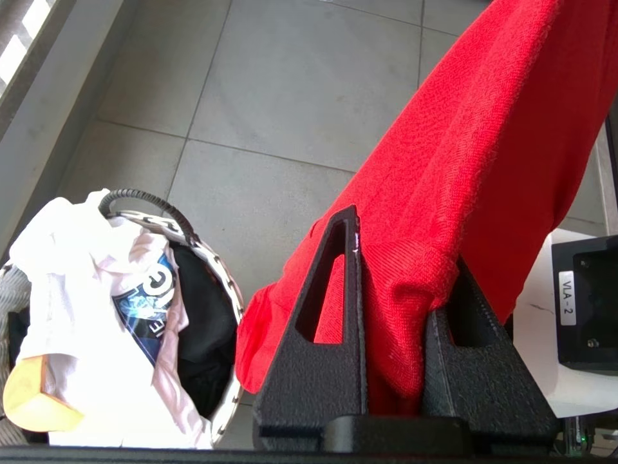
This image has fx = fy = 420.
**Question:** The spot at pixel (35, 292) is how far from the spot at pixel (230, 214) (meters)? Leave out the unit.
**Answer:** 0.498

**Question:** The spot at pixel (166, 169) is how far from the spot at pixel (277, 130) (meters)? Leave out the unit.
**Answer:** 0.305

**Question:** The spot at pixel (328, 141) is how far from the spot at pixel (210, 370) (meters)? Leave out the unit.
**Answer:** 0.726

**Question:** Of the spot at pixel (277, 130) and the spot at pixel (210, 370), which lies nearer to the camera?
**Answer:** spot at pixel (210, 370)

